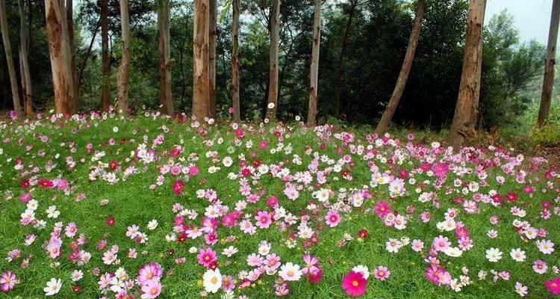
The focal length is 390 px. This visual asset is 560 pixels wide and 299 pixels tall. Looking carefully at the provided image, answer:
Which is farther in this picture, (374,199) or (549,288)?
(374,199)

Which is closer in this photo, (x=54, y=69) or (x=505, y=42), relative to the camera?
(x=54, y=69)

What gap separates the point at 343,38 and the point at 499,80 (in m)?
8.03

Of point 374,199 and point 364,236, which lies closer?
point 364,236

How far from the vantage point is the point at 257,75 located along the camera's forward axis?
23.6 metres

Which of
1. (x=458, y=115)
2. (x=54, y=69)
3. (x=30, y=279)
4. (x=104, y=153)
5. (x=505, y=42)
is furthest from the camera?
(x=505, y=42)

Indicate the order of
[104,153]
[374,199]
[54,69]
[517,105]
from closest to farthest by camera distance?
[374,199]
[104,153]
[54,69]
[517,105]

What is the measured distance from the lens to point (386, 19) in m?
18.8

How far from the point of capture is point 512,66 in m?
31.1

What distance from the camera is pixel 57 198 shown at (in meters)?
4.00

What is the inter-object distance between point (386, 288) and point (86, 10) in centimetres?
2369

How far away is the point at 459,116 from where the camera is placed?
254 inches

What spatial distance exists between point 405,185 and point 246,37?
20.7 m

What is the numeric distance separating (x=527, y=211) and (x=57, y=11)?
31.5 feet

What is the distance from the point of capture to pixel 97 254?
3.05 m

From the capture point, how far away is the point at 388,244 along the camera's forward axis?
265 centimetres

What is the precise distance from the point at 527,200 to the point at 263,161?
2809 mm

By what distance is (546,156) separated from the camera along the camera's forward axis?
941cm

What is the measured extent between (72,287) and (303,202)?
201 centimetres

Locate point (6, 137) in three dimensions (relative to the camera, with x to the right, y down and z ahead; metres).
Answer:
(-4.73, -0.20, 6.70)

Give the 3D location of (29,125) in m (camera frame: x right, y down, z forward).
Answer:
(-4.94, -0.48, 7.64)

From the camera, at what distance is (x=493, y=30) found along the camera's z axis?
42094 millimetres

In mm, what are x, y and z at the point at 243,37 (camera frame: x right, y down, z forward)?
(-2227, -6772, 23359)
